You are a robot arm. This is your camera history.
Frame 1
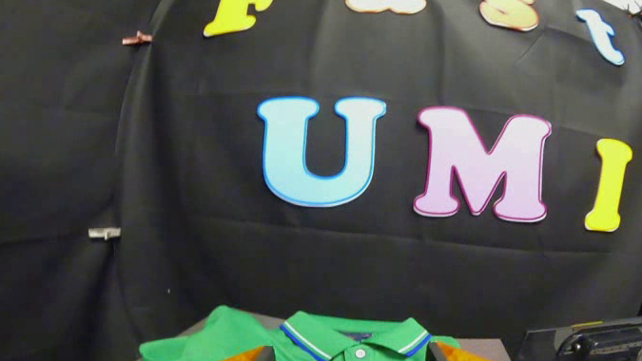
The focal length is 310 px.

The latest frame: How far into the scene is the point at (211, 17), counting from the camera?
85.3 cm
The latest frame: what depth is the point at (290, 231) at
82.5 cm
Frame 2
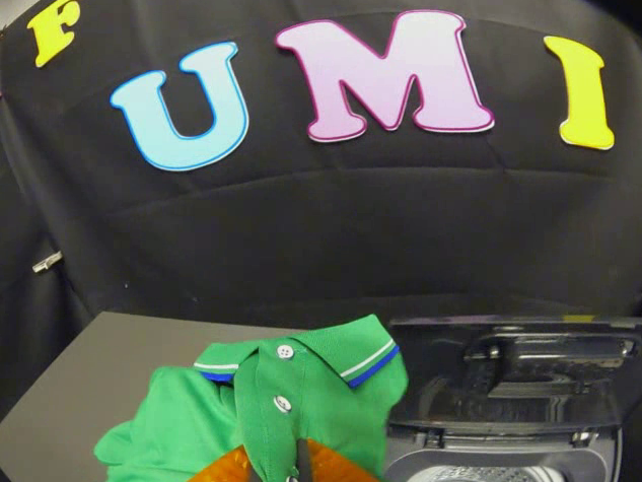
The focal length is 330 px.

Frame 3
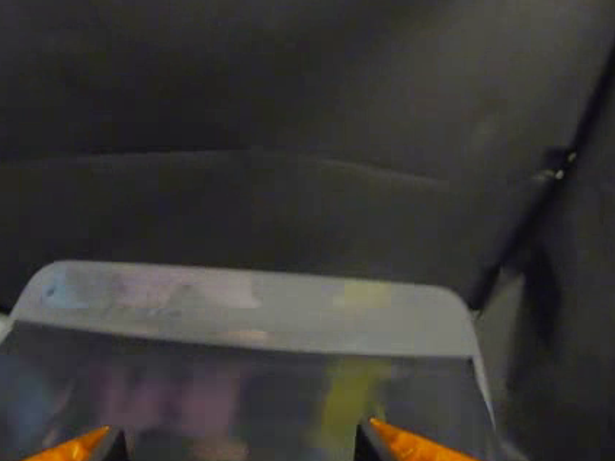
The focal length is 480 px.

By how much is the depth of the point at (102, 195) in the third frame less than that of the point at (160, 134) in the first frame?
18.3 cm
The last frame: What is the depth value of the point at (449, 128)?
69.2 cm
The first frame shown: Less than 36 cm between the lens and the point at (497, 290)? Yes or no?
no
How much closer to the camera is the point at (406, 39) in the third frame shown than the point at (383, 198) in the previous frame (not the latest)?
11.7 cm
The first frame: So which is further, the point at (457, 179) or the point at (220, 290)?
the point at (220, 290)
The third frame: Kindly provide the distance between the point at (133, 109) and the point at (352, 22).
33.1 cm
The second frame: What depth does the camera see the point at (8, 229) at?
72.3 cm
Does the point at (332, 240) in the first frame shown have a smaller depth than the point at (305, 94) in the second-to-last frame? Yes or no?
no
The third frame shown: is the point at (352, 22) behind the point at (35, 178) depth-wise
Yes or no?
no
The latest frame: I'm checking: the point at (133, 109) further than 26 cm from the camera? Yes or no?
yes
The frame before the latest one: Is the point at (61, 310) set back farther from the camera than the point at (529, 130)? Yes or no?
yes
